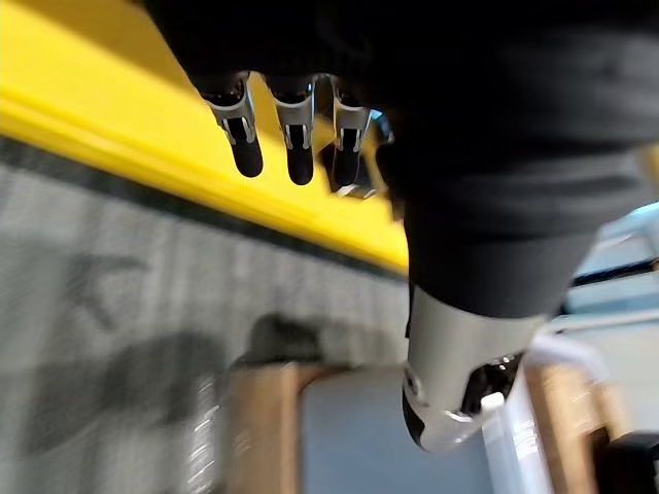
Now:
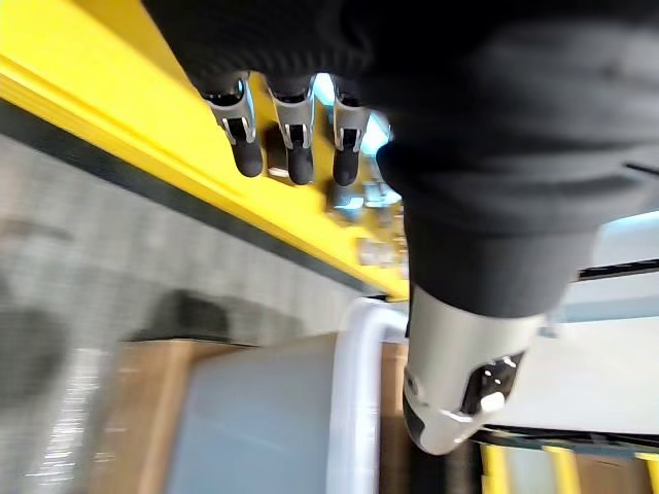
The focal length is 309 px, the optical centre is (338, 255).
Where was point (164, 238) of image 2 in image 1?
[252, 268]
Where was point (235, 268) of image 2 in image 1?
[316, 287]
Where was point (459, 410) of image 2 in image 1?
on the gripper
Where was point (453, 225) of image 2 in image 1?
on the gripper
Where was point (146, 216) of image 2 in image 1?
[236, 250]
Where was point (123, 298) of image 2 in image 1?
[227, 328]
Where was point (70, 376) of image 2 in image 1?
[194, 404]
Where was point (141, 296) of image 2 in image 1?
[241, 325]
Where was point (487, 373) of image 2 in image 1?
on the gripper
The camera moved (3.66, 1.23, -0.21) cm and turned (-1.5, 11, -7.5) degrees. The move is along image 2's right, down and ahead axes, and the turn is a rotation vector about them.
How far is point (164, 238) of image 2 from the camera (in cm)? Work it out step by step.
In image 1: (252, 268)
Lens distortion: small
Without the rotation = (252, 268) rotated by (1.5, -11, 7.5) degrees = (183, 244)
Disparity in x = 183 - 164 = 19 px
Pixels from centre = 183 - 338 = -155 px
Depth = (focal length × move right - pixels from centre × move ahead) / disparity = (309 × 3.66 - (-155) × (-0.21)) / 19 = (1130.94 - 32.55) / 19 = 1098.39 / 19 = 57.8 cm
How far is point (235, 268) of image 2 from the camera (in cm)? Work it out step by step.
In image 1: (316, 287)
Lens distortion: small
Without the rotation = (316, 287) rotated by (1.5, -11, 7.5) degrees = (251, 273)
Disparity in x = 251 - 235 = 16 px
Pixels from centre = 251 - 338 = -87 px
Depth = (focal length × move right - pixels from centre × move ahead) / disparity = (309 × 3.66 - (-87) × (-0.21)) / 16 = (1130.94 - 18.27) / 16 = 1112.67 / 16 = 69.5 cm
